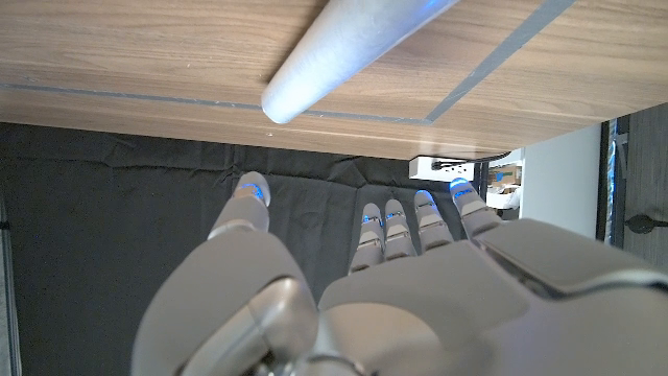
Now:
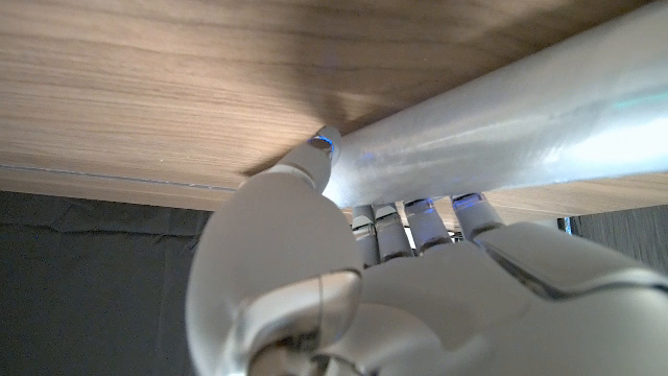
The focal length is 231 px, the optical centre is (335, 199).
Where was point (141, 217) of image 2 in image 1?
[176, 153]
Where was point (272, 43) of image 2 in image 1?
out of view
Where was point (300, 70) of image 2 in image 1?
out of view
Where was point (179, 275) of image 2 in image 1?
[213, 204]
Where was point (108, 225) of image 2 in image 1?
[149, 160]
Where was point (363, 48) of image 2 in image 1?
out of view
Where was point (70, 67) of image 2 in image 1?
out of view
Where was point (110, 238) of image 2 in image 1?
[152, 172]
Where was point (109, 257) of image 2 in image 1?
[154, 189]
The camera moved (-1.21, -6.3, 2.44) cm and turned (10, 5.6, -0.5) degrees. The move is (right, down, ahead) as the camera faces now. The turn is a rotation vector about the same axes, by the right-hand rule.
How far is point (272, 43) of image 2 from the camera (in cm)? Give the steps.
Same point in image 1: out of view, so can't triangulate
Estimated depth: about 8.5 cm
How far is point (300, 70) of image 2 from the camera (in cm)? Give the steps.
Same point in image 1: out of view, so can't triangulate
Estimated depth: about 9.6 cm
